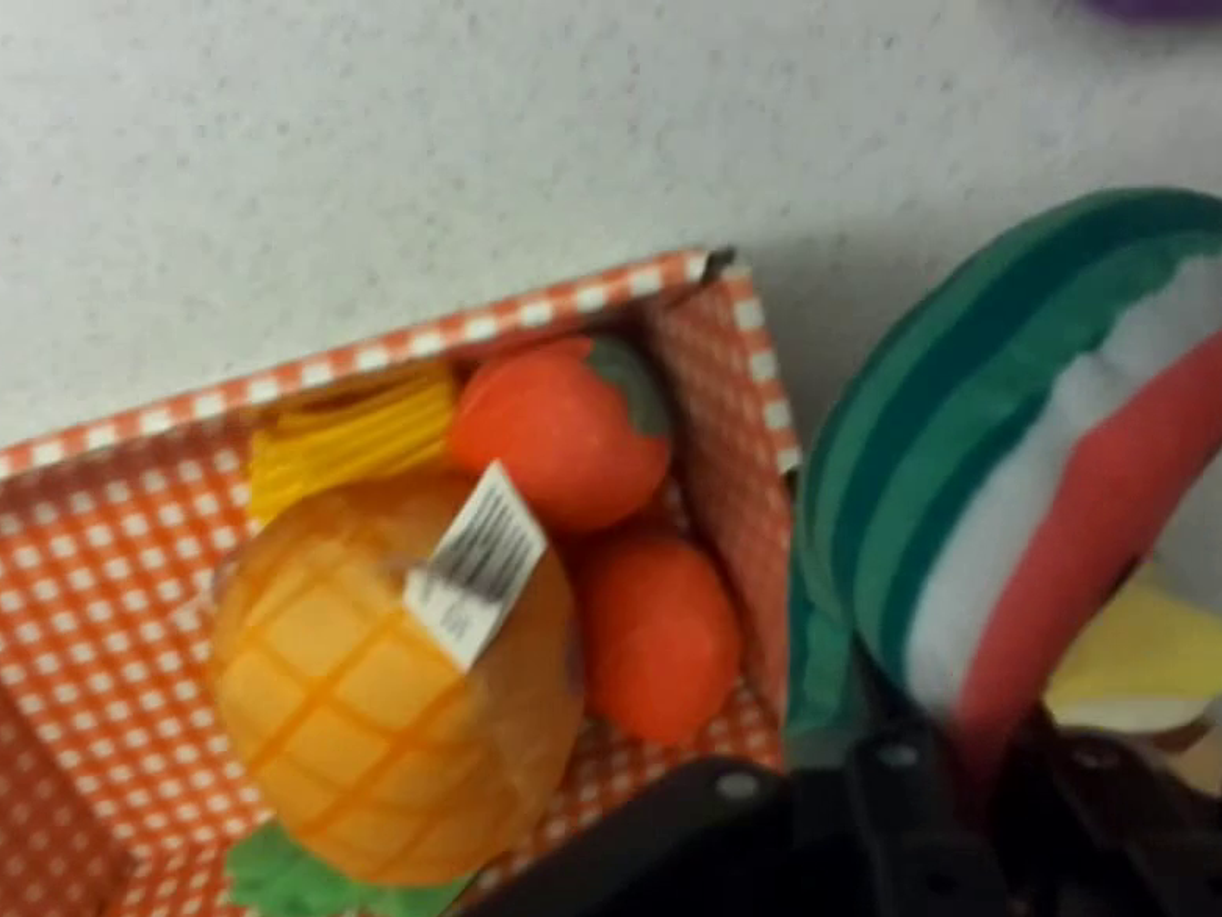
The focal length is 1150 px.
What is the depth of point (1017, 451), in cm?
12.7
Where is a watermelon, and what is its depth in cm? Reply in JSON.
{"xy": [1031, 454], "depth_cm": 12.7}
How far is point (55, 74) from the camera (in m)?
0.277
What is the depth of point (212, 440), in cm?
31.4
